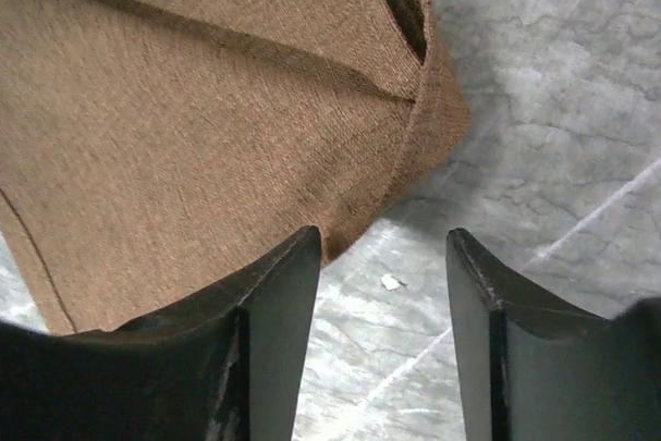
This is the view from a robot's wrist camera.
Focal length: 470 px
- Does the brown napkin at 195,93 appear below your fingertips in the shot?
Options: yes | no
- no
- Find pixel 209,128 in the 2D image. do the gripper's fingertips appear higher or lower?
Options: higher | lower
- lower
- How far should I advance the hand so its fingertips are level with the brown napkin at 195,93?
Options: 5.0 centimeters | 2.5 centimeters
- 5.0 centimeters
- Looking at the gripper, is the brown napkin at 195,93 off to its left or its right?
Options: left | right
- left
